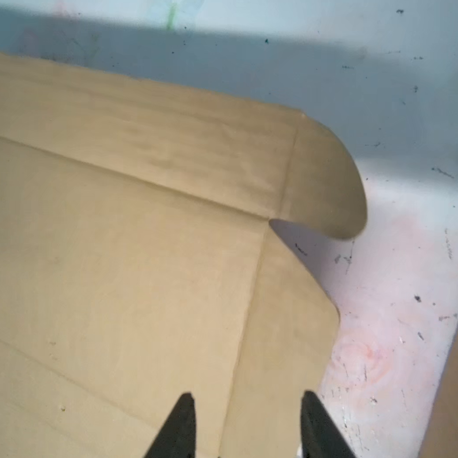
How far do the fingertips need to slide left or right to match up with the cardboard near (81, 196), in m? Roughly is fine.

0.10 m to the left

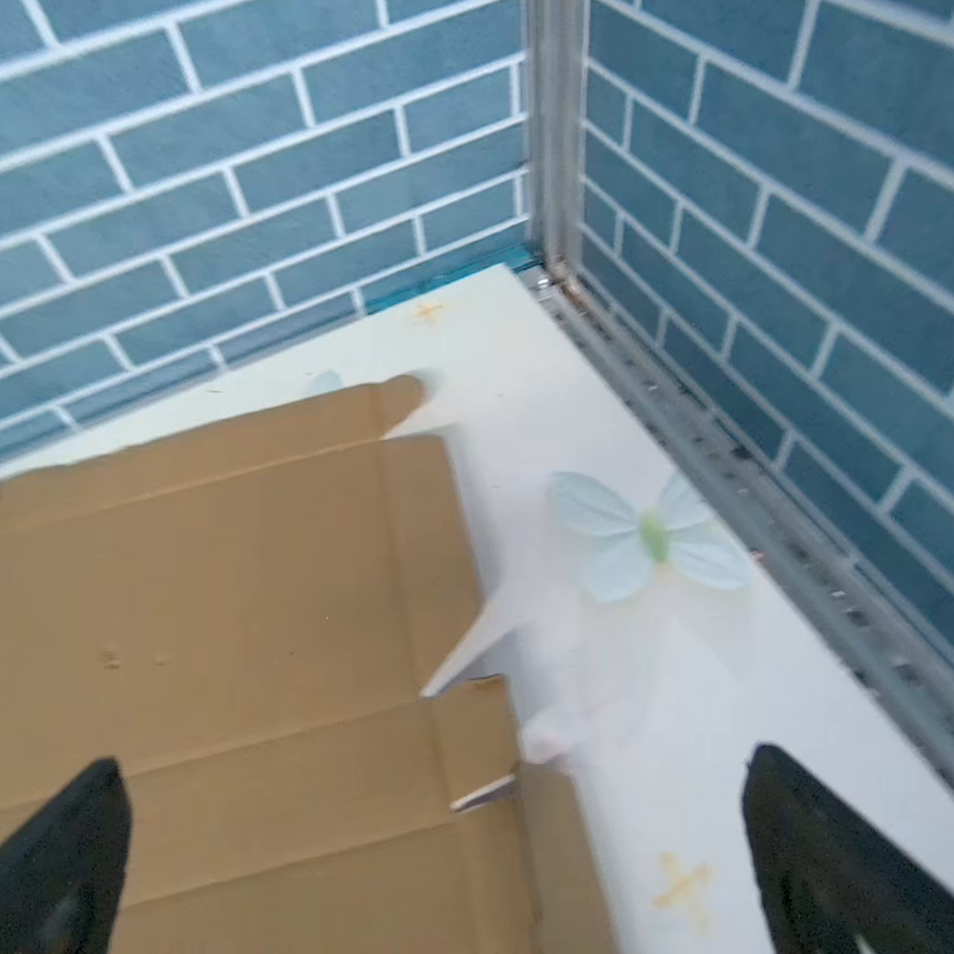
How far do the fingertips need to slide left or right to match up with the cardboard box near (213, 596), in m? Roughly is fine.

0.12 m to the left

